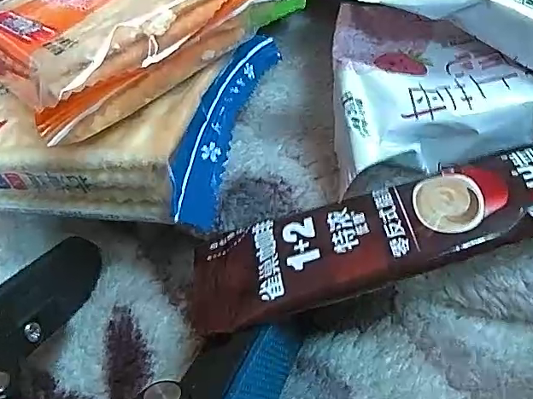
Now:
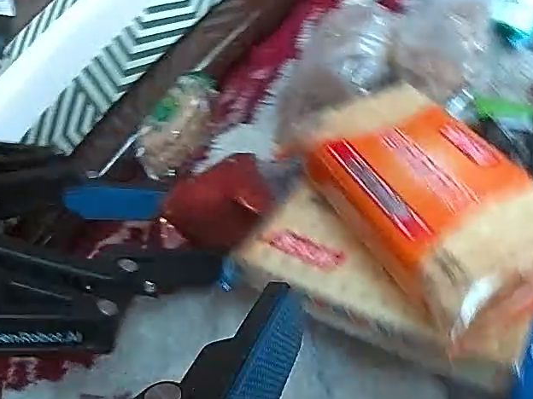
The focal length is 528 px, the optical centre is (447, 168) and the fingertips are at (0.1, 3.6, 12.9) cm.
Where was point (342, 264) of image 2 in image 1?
[2, 129]
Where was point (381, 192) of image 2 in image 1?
[21, 26]
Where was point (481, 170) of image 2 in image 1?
out of view
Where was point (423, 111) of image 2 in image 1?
out of view
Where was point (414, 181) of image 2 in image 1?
[57, 7]
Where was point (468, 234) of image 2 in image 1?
[93, 20]
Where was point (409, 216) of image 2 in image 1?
[37, 29]
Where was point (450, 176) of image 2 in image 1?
out of view
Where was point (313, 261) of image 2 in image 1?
out of view
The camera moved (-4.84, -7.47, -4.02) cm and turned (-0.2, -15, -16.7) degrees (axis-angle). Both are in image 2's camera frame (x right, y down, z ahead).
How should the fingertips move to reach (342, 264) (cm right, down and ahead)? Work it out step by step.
Same point in image 1: (2, 129)
Lens distortion: too large to triangulate
Depth ≈ 17.5 cm
Right of the camera ≈ -3.6 cm
Down from the camera ≈ 3.3 cm
Offset = (right, down, depth) - fingertips = (-3.6, 3.3, 17.5) - (0.1, 3.6, 12.9) = (-3.7, -0.3, 4.6) cm
Between the fingers? no
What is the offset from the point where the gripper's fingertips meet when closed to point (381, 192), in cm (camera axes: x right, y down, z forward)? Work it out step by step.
Same point in image 1: (21, 26)
Lens distortion: too large to triangulate
Depth ≈ 17.1 cm
Right of the camera = (x - centre x) × depth / focal length = (381 - 447) × 17.1 / 528 = -2.1 cm
Down from the camera = (y - centre y) × depth / focal length = (192 - 168) × 17.1 / 528 = 0.8 cm
Offset = (right, down, depth) - fingertips = (-2.1, 0.8, 17.1) - (0.1, 3.6, 12.9) = (-2.2, -2.8, 4.2) cm
Between the fingers? no
